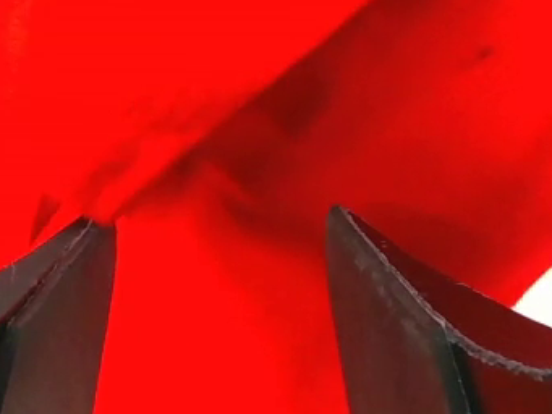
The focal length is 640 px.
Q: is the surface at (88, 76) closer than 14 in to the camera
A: yes
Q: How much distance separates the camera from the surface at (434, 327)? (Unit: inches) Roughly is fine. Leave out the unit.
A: 3
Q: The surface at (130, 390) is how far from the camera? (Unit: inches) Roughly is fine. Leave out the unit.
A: 8
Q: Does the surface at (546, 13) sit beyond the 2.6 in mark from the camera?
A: yes
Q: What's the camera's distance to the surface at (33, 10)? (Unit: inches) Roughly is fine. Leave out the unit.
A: 6
